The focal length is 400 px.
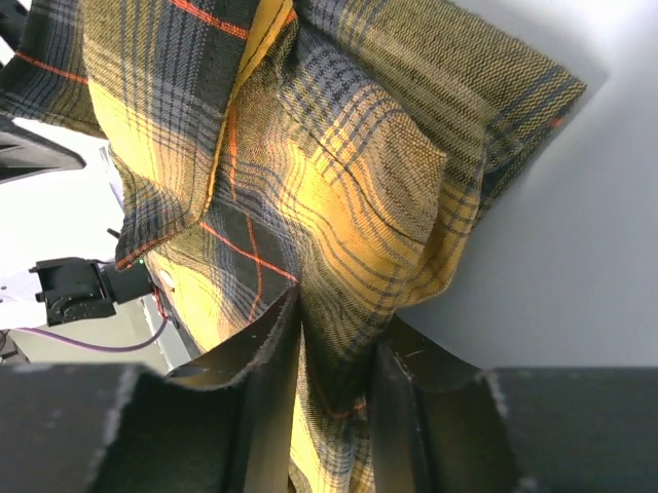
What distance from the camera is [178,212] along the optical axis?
6.31 inches

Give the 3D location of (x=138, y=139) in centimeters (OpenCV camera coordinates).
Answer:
(-6.7, -3.8, 13.8)

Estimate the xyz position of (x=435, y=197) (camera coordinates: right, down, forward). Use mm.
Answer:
(22, -11, 86)

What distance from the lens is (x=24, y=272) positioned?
20.09 inches

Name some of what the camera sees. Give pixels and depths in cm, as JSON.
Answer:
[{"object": "yellow shirt", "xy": [339, 154], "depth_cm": 9.6}]

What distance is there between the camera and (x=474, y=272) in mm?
99

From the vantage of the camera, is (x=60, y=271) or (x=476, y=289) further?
(x=60, y=271)

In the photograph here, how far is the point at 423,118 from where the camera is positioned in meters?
0.089

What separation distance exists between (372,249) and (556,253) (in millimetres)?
38

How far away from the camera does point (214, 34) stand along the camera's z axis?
0.109 m

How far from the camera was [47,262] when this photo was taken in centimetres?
53.2

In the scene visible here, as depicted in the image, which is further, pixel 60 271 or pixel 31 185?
pixel 31 185

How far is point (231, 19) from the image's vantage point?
106mm

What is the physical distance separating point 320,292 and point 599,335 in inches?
2.56

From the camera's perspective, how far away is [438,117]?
0.086m

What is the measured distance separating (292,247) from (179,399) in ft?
0.314

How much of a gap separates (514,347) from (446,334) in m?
0.022

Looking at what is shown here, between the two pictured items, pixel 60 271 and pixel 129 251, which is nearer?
pixel 129 251
